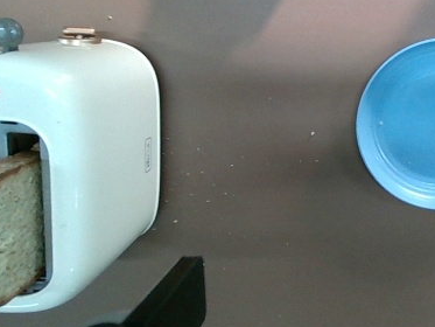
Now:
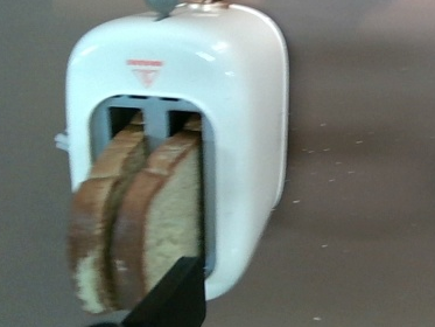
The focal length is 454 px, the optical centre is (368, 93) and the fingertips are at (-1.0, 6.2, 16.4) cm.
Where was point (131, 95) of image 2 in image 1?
out of view
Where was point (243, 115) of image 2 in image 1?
[77, 137]
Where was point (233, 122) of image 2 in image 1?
[67, 143]
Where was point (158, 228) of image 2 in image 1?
out of view
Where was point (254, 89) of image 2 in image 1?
[95, 115]
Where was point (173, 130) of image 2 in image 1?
[13, 150]
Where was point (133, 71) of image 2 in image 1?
out of view
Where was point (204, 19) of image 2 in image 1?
[55, 52]
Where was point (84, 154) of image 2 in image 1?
out of view
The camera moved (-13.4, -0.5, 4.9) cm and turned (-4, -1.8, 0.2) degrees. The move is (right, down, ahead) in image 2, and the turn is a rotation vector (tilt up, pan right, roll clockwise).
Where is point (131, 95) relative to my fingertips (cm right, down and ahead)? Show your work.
Same point in image 1: out of view, so can't triangulate
Depth by eye: about 31.3 cm
Right of the camera: about -16.5 cm
Down from the camera: about 0.1 cm
Offset = (right, down, depth) - fingertips = (-16.5, 0.1, 31.3) - (-1.0, 6.2, 16.4) = (-15.5, -6.1, 14.9) cm
Between the fingers? no
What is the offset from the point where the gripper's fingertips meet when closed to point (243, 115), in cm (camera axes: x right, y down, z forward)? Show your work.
Same point in image 1: (77, 137)
Lens distortion: small
Without the rotation = (77, 137) rotated by (4, 1.8, -0.2) degrees = (98, 106)
Shift in x = 98 - 243 = -145 px
Pixels from centre = 98 - 368 = -270 px
Depth = (focal length * move right - pixels from centre * move ahead) / shift = (454 * (-13.4) - (-270) * 4.9) / (-145) = (-6083.6 - (-1323)) / (-145) = -4760.6 / (-145) = 32.8 cm
Right of the camera = (x - centre x) * depth / focal length = (243 - 368) * 32.8 / 454 = -9.0 cm
Down from the camera = (y - centre y) * depth / focal length = (115 - 93) * 32.8 / 454 = 1.6 cm
Offset = (right, down, depth) - fingertips = (-9.0, 1.6, 32.8) - (-1.0, 6.2, 16.4) = (-8.0, -4.6, 16.4) cm
Between the fingers? no
